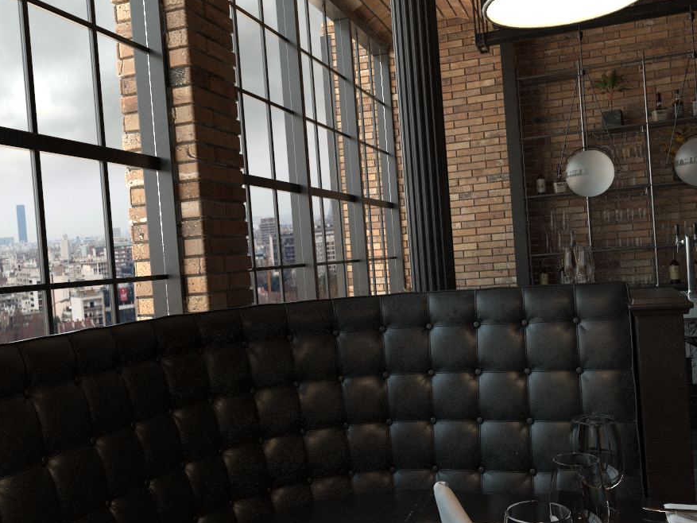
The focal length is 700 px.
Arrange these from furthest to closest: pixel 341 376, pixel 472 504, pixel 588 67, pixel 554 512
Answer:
1. pixel 588 67
2. pixel 341 376
3. pixel 472 504
4. pixel 554 512

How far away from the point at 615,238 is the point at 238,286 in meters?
4.68

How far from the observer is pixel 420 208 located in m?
3.11

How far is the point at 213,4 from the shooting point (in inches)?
140

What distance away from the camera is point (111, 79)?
121 inches

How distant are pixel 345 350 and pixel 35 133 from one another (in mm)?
1404

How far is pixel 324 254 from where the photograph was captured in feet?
17.6

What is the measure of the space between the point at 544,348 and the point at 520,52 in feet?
17.8

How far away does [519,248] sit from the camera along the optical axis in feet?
22.6

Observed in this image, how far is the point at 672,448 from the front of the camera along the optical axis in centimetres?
230

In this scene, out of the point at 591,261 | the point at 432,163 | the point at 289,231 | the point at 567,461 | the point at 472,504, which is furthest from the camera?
the point at 591,261

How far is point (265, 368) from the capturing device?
2.54 metres

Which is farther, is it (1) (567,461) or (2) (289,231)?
(2) (289,231)

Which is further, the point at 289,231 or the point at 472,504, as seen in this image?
the point at 289,231

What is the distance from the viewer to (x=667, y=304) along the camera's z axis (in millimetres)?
2264

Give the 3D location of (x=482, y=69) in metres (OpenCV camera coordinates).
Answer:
(1.31, -1.89, 6.98)

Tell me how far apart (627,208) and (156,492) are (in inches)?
224

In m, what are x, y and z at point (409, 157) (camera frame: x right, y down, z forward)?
(0.27, -0.46, 3.13)

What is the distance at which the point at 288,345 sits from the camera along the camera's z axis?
261cm

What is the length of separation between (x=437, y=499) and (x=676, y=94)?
626cm

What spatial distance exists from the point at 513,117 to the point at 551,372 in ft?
15.8

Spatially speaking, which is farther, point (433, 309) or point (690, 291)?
point (690, 291)

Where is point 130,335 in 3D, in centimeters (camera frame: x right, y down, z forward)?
(-67, 23, 217)
